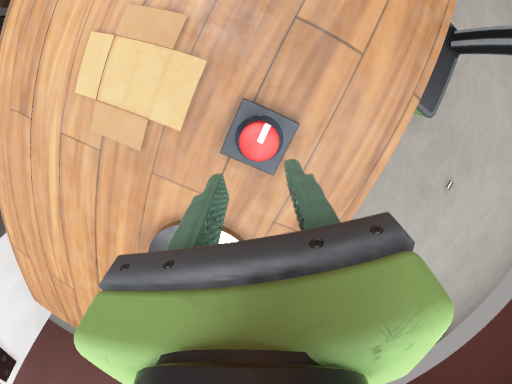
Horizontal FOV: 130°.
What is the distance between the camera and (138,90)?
30.9cm

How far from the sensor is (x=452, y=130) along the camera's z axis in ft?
3.57

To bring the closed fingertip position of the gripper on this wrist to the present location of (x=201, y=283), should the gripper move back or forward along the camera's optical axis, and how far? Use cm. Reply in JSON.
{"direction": "back", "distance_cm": 12.4}

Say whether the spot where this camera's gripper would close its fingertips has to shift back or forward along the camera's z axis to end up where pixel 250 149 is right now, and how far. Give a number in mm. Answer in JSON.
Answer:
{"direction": "forward", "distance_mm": 127}

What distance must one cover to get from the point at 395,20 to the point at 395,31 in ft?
0.07

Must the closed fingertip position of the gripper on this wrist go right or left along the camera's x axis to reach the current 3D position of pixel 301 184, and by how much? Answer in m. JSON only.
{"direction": "right", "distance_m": 0.027}

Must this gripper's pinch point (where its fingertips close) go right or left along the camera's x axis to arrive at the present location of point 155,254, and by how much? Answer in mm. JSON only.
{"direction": "left", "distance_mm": 38}

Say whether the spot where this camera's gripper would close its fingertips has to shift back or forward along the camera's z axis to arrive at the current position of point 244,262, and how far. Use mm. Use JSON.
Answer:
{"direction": "back", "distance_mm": 119}

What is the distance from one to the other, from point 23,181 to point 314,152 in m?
0.73

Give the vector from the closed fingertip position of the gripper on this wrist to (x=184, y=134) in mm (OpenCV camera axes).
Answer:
(-116, -83, 161)

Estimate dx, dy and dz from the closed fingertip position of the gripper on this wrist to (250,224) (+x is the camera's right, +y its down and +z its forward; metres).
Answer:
(-0.010, 0.071, 0.234)

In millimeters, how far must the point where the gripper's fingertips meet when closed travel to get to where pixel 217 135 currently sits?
191

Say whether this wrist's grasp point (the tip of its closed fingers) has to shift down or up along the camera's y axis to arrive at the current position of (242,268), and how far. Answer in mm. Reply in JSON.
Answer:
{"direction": "down", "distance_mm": 33}

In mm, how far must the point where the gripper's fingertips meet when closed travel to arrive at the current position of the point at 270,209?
225

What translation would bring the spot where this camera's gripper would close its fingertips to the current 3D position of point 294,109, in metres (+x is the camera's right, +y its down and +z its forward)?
(0.059, -0.117, 0.143)

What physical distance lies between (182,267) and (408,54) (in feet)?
1.44

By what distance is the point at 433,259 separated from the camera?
158.8 cm

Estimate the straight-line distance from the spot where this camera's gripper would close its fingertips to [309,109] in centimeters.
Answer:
20.3

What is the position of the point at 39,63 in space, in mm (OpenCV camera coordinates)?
(-460, -273, 263)

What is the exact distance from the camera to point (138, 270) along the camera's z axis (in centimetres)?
7.1
